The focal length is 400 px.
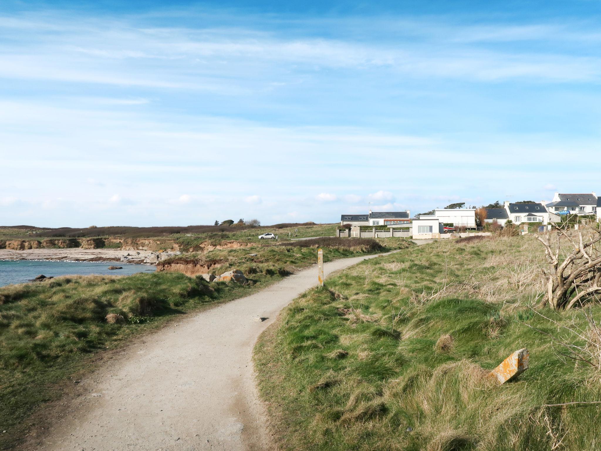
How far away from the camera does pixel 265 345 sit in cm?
971

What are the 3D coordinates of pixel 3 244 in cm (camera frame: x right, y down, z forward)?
(-5474, 349, 7425)

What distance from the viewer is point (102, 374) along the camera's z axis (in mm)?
7883

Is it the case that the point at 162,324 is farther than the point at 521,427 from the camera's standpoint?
Yes

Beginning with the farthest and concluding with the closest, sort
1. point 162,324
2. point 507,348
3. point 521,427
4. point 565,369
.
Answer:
1. point 162,324
2. point 507,348
3. point 565,369
4. point 521,427

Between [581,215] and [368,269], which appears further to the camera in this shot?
[368,269]

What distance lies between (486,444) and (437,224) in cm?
5871

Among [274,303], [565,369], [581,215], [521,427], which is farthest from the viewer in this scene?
[274,303]

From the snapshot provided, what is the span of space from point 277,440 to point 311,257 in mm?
25702

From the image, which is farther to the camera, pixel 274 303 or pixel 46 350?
pixel 274 303

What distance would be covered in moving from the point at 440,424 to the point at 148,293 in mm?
11269

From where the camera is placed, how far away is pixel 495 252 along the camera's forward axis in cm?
2650

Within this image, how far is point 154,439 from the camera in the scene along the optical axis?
5438mm

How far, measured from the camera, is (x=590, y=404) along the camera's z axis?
14.9 feet

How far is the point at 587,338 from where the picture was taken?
565cm

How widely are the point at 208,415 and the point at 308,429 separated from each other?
161 centimetres

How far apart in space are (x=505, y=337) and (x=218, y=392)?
5.04 m

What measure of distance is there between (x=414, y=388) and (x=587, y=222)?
6.70m

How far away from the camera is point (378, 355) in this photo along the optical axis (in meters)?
7.38

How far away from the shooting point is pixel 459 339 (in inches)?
286

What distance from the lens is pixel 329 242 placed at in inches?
1583

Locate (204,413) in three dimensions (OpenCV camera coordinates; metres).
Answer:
(-1.47, 2.88, 6.17)

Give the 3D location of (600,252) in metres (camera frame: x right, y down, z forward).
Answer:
(6.85, 0.62, 9.20)
